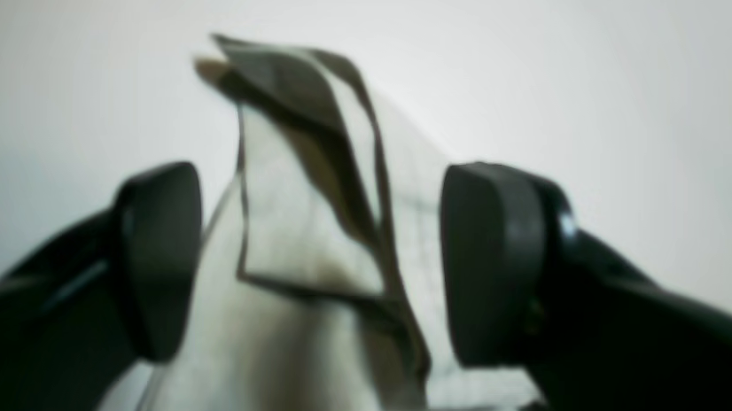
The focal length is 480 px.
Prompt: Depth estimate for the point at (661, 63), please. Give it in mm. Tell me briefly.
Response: I'd say 271 mm.

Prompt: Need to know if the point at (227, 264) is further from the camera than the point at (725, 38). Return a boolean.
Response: false

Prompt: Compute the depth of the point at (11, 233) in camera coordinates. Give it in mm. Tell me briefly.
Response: It's about 156 mm away.

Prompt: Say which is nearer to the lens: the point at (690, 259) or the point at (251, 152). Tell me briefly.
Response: The point at (251, 152).

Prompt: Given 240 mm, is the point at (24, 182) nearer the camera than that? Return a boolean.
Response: true

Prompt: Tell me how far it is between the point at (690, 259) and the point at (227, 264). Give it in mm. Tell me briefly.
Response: Estimated: 214 mm.

